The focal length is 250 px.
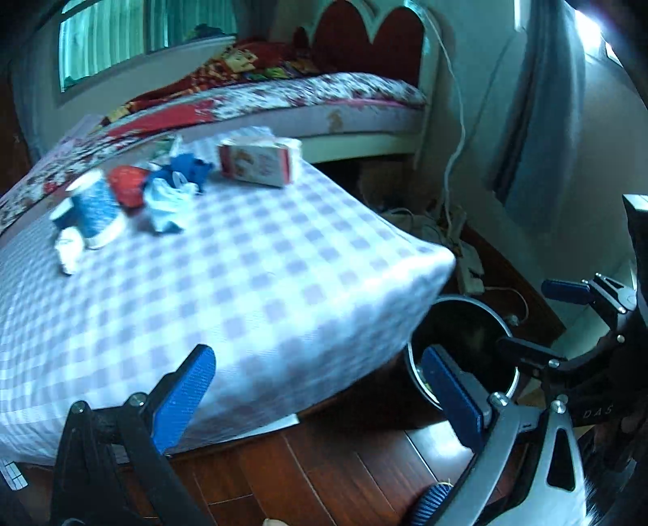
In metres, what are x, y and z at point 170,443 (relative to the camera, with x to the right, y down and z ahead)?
(-0.052, 0.059, 0.061)

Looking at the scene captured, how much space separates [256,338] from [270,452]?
1.456 feet

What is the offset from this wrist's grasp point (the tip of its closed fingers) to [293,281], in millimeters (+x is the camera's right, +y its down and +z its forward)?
(-16, -31, 50)

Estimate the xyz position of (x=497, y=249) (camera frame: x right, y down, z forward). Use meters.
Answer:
(0.703, -0.104, 0.774)

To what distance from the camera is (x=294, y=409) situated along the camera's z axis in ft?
1.04

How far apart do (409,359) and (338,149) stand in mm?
695

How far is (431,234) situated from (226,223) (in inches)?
32.52

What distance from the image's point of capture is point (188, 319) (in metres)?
0.16

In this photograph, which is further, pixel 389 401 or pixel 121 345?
pixel 389 401

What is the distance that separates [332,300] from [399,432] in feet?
1.57

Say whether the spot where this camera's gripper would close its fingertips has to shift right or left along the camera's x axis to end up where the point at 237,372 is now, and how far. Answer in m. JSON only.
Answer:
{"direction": "left", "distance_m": 0.053}

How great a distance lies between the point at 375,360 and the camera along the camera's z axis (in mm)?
308

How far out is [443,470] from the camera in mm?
380

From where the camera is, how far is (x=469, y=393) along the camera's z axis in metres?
0.07

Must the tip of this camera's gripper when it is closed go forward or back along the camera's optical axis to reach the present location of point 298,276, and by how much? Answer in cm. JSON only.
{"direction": "forward", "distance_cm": 5.3}

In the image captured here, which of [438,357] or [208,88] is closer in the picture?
[438,357]

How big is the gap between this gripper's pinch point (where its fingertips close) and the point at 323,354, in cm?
6.5

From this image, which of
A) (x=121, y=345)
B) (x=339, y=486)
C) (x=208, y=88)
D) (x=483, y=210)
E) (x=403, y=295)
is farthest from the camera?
(x=208, y=88)

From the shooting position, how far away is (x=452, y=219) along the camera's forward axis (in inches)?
32.71

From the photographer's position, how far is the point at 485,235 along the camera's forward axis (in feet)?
2.64

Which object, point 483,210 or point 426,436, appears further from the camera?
point 483,210

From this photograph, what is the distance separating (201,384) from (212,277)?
10.7 centimetres

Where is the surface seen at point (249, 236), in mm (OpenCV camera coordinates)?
(-61, -35, 217)

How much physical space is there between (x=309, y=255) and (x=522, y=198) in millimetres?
662

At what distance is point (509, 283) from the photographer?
73.8 centimetres

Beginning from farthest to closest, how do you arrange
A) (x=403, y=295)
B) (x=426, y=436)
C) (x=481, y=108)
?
(x=481, y=108)
(x=426, y=436)
(x=403, y=295)

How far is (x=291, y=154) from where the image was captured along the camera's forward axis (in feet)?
0.82
